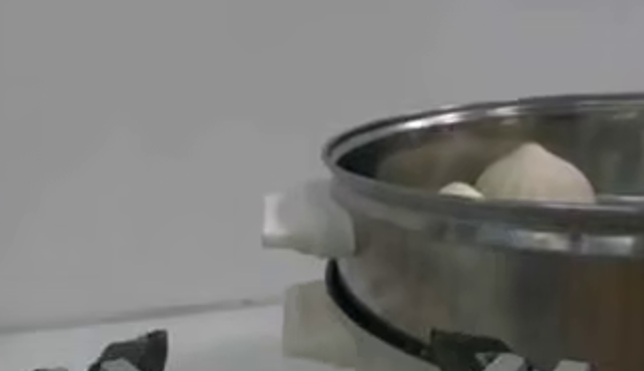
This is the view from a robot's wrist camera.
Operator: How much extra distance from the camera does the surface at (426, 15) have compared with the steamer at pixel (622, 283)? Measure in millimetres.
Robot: 416 mm
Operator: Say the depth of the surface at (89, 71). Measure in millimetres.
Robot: 618 mm
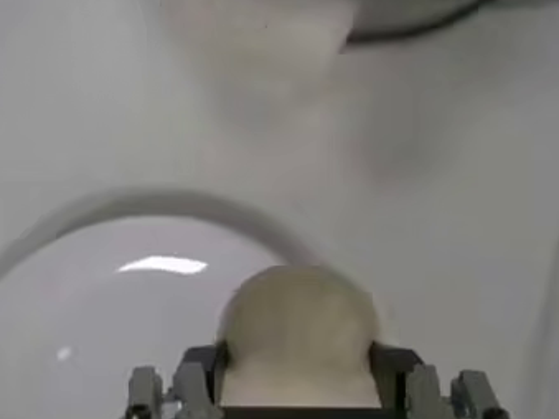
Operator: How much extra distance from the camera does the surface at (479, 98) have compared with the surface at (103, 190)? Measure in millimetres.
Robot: 68 mm
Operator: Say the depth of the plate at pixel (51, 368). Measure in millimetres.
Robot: 412 mm
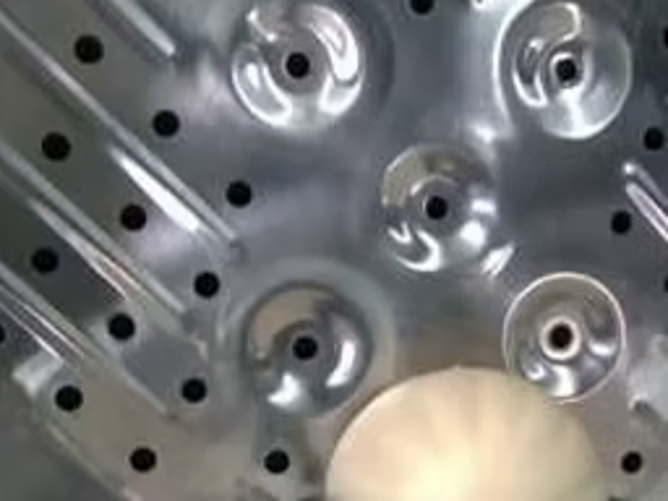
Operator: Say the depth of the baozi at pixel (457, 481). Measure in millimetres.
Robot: 221 mm
